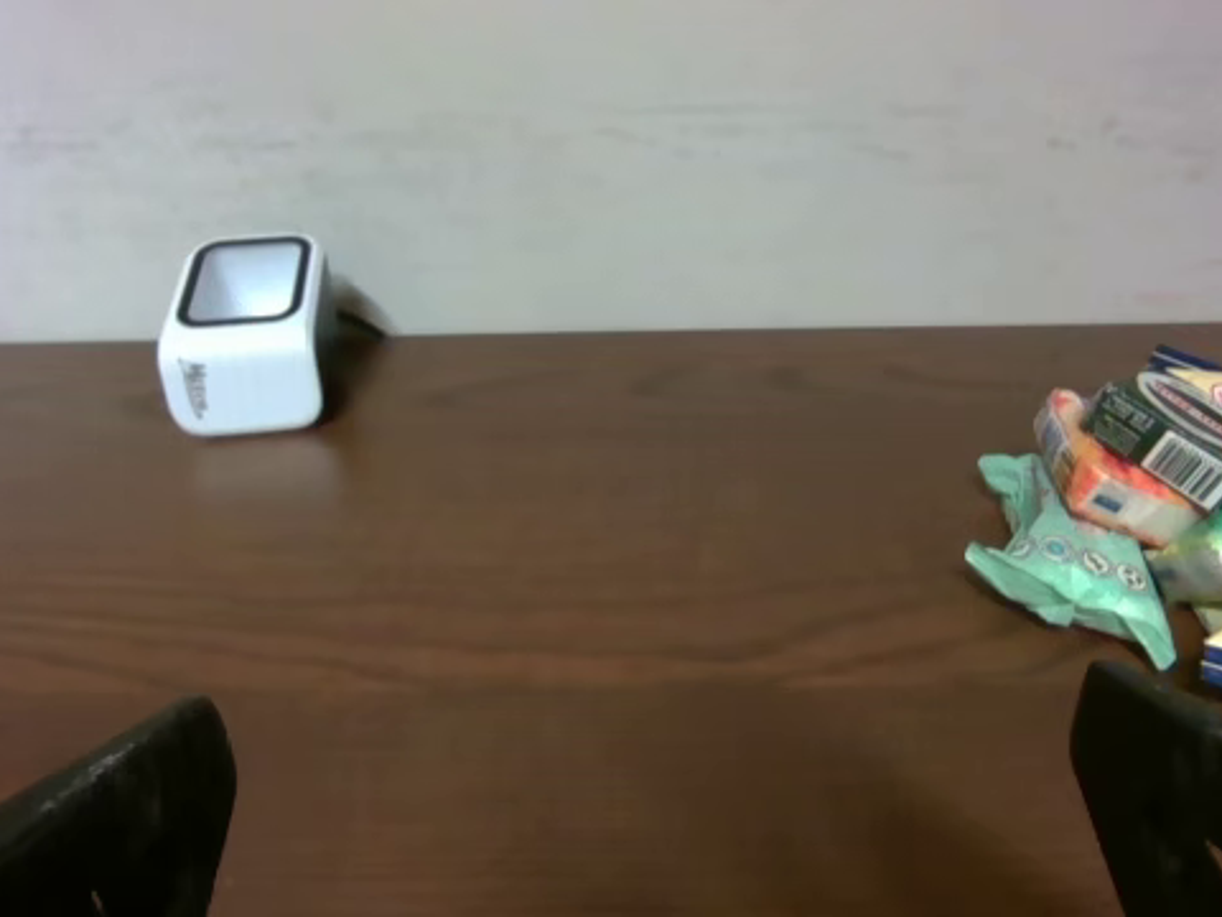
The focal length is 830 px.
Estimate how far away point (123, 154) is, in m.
0.550
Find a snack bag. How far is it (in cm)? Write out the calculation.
Pixel: (1065, 571)
Endpoints: (1003, 511), (1172, 658)
Apparent size = sqrt((1172 - 1003)^2 + (658 - 511)^2) = 224 px
Actual size ≈ 9.7 cm
Depth = focal length * actual size / apparent size = 830 * 9.7 / 224 = 35.9 cm
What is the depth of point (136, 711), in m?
0.316
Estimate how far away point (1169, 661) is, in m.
0.321
